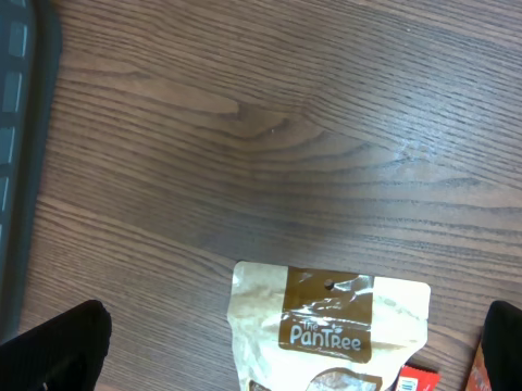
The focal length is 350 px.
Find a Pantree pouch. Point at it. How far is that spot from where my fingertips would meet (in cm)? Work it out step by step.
Where the fingertips would meet: at (287, 321), depth ≈ 9.5 cm
Pantree pouch: at (328, 326), depth ≈ 27.1 cm
Forward = object depth - fingertip depth = 27.1 - 9.5 = 17.6 cm
Right of the fingertips ≈ 3.0 cm
Down from the fingertips ≈ 6.6 cm
Distance = sqrt(forward^2 + right^2 + down^2) = sqrt(17.6^2 + 3.0^2 + 6.6^2) = 19.0 cm
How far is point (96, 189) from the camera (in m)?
0.292
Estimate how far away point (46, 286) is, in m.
0.315
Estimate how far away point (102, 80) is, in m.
0.275
